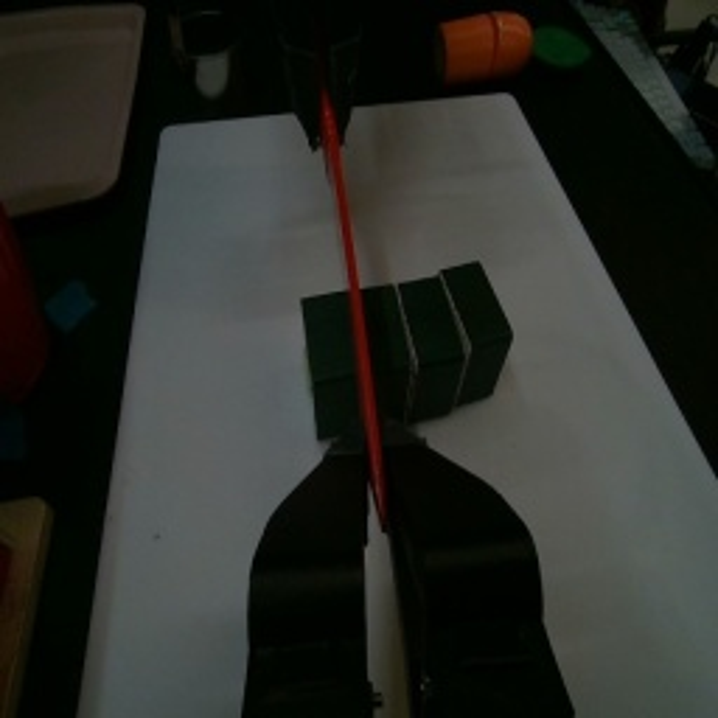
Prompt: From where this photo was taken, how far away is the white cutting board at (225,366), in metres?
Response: around 0.23 m

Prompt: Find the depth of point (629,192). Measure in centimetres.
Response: around 31 cm

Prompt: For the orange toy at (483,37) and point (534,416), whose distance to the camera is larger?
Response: the orange toy at (483,37)

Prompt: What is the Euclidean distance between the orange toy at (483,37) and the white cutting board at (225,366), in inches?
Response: around 11 in

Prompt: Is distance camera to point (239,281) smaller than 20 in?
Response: yes

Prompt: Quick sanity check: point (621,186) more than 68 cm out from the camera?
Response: no

